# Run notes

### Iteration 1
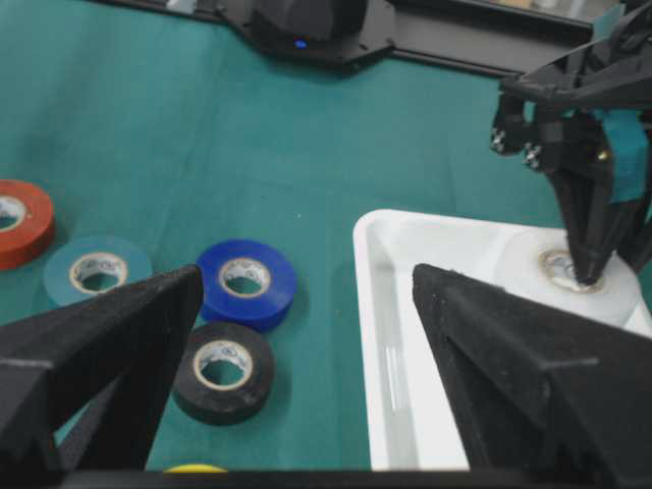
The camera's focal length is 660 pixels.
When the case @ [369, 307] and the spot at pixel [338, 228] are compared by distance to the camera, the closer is the case @ [369, 307].

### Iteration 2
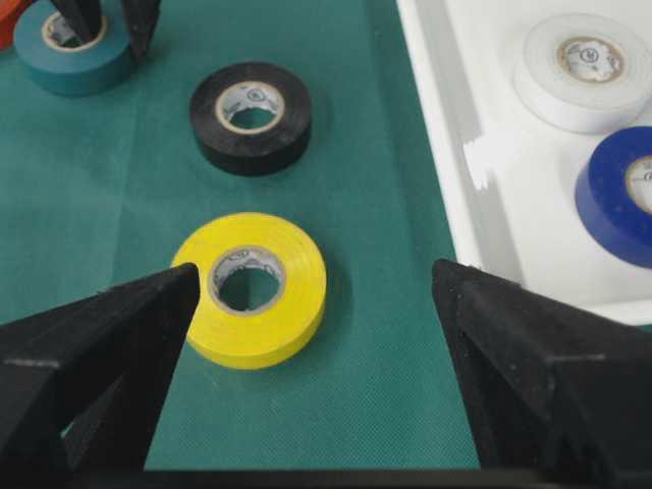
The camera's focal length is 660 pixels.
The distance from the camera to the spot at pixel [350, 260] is 35 cm.
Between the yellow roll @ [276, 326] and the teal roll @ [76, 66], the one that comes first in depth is the yellow roll.
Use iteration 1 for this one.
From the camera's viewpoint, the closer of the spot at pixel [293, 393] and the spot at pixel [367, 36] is the spot at pixel [293, 393].
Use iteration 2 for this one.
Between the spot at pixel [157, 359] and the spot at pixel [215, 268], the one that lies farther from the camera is the spot at pixel [215, 268].
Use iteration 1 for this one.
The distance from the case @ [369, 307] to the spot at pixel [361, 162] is 20 cm.
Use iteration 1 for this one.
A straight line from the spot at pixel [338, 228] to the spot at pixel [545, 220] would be 20 cm long.
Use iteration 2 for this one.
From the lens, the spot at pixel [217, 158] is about 37 cm away.
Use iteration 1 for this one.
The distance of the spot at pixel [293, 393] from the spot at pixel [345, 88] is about 36 cm.
